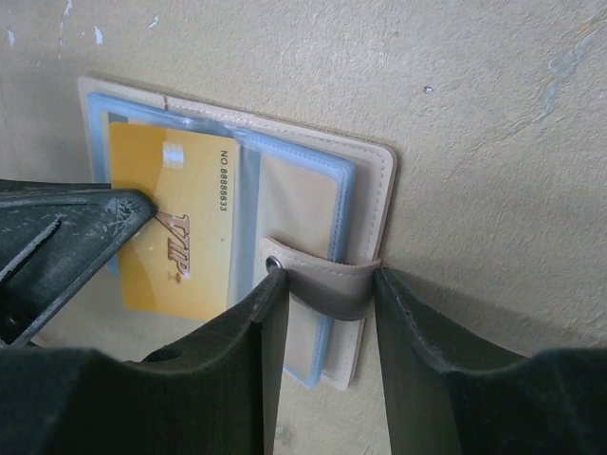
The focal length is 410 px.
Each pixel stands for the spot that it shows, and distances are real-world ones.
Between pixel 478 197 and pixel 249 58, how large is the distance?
0.09 meters

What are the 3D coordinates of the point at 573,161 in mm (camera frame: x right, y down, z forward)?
(73, -18, 106)

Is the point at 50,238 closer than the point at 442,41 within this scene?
No

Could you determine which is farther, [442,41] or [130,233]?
[130,233]

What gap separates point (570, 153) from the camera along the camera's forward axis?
105 mm

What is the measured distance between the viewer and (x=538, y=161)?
0.11 meters

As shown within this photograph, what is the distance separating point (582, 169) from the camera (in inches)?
4.14

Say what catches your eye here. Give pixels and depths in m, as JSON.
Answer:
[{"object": "tan card holder", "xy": [371, 161], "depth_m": 0.136}]

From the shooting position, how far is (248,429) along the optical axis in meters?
0.08

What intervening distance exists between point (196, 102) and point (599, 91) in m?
0.14

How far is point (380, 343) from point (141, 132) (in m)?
0.12

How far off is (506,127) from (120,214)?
14.5 centimetres

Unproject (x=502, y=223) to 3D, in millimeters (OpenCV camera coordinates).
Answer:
(60, -1, 120)

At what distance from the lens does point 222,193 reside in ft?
0.54

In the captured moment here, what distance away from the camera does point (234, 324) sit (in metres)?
0.09

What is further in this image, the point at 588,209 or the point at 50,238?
the point at 50,238

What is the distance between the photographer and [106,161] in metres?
0.21

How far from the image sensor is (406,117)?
0.13 m
